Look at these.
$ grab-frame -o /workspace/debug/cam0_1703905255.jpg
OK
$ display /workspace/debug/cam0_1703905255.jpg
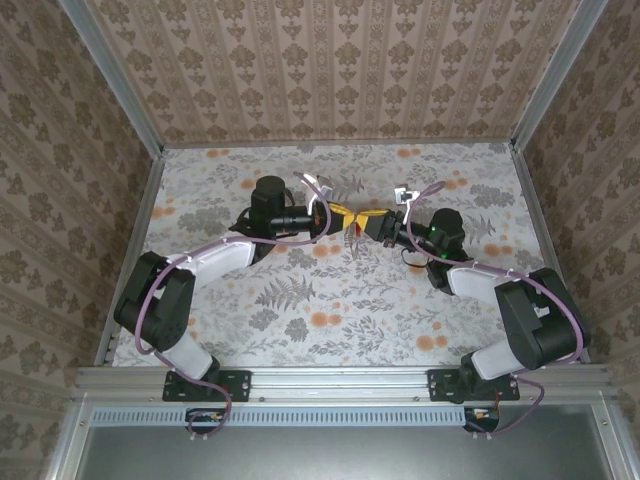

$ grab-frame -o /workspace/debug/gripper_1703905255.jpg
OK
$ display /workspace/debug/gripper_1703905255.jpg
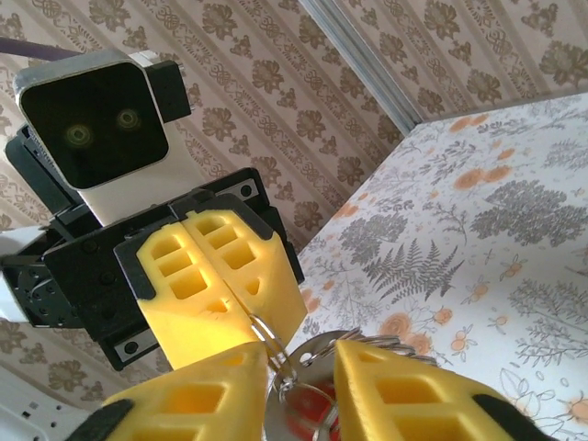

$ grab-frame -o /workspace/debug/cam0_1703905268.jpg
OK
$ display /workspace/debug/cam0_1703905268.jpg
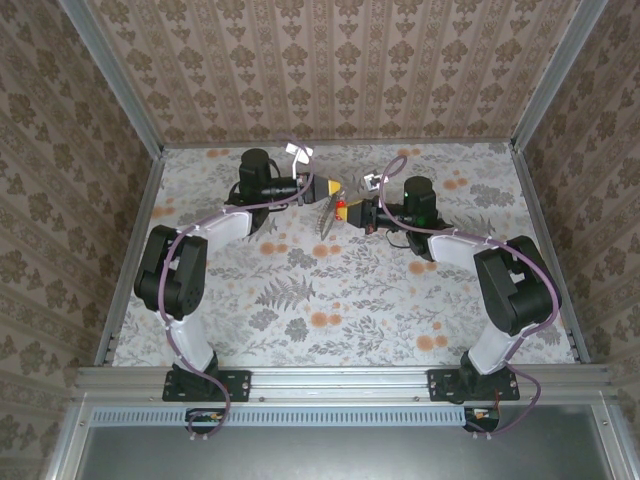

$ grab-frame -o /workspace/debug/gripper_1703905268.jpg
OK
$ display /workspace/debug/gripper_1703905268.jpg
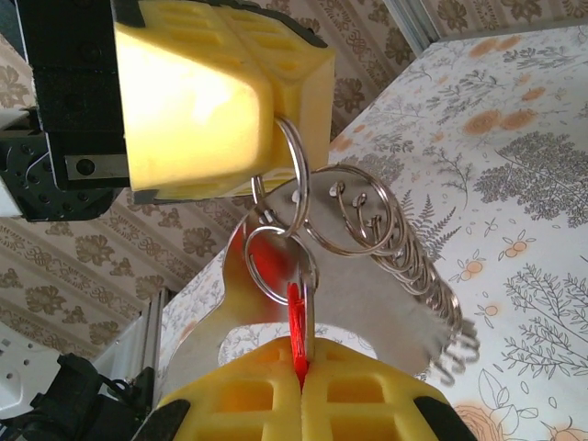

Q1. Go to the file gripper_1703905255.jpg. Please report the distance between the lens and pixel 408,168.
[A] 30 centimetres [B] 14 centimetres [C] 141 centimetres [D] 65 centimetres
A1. [D] 65 centimetres

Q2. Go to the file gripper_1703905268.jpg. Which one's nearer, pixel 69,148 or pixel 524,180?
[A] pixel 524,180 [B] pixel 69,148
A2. [B] pixel 69,148

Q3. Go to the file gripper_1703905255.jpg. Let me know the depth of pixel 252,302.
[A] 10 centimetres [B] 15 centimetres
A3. [A] 10 centimetres

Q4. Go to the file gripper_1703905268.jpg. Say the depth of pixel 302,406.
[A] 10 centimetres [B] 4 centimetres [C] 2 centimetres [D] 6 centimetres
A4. [D] 6 centimetres

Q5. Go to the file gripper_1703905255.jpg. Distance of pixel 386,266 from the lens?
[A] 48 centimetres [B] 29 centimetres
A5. [A] 48 centimetres

